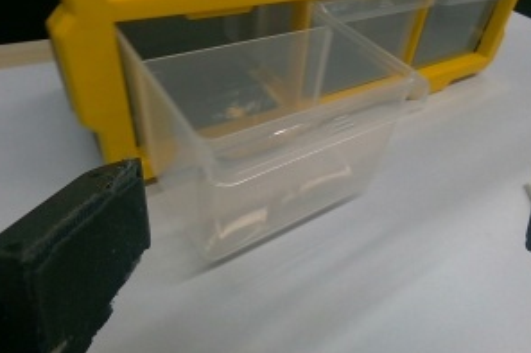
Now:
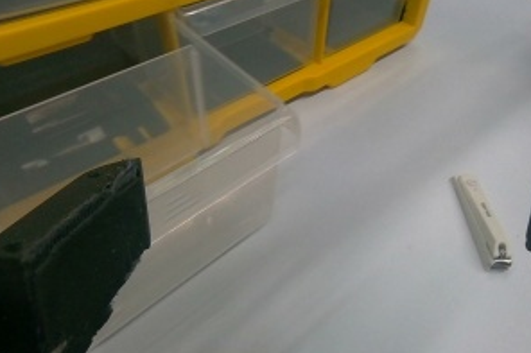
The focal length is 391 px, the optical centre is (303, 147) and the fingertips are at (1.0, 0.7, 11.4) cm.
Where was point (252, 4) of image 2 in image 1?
[371, 6]
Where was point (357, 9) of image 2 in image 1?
[442, 33]
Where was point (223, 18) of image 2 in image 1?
[349, 13]
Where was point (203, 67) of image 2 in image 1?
[332, 48]
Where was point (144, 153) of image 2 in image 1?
[251, 122]
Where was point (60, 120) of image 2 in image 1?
[213, 74]
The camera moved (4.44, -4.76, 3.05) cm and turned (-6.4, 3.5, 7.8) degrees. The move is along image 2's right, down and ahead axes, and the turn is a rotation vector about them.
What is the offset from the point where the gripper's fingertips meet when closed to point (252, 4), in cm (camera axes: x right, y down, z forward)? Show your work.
Same point in image 1: (371, 6)
Lens distortion: small
With the camera's turn undone = (371, 6) rotated by (6.4, -3.5, -7.8) degrees = (326, -51)
Parallax in x = 326 - 252 = 74 px
Pixels from centre = 326 - 303 = 23 px
Depth = (focal length * move right - pixels from centre * move ahead) / parallax = (391 * 4.44 - 23 * 3.05) / 74 = (1736.04 - 70.15) / 74 = 1665.89 / 74 = 22.5 cm
Right of the camera = (x - centre x) * depth / focal length = (252 - 303) * 22.5 / 391 = -2.9 cm
Down from the camera = (y - centre y) * depth / focal length = (4 - 147) * 22.5 / 391 = -8.2 cm
From the fingertips = (right, down, depth) - fingertips = (-2.9, -8.2, 22.5) - (1.0, 0.7, 11.4) = (-3.9, -8.9, 11.1) cm
Between the fingers? no
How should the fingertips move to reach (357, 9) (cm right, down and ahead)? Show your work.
Same point in image 1: (442, 33)
Lens distortion: small
With the camera's turn undone = (442, 33) rotated by (6.4, -3.5, -7.8) degrees = (401, -30)
Parallax in x = 401 - 357 = 44 px
Pixels from centre = 401 - 303 = 98 px
Depth = (focal length * move right - pixels from centre * move ahead) / parallax = (391 * 4.44 - 98 * 3.05) / 44 = (1736.04 - 298.9) / 44 = 1437.14 / 44 = 32.7 cm
Right of the camera = (x - centre x) * depth / focal length = (357 - 303) * 32.7 / 391 = 4.5 cm
Down from the camera = (y - centre y) * depth / focal length = (9 - 147) * 32.7 / 391 = -11.5 cm
From the fingertips = (right, down, depth) - fingertips = (4.5, -11.5, 32.7) - (1.0, 0.7, 11.4) = (3.5, -12.2, 21.3) cm
Between the fingers? no
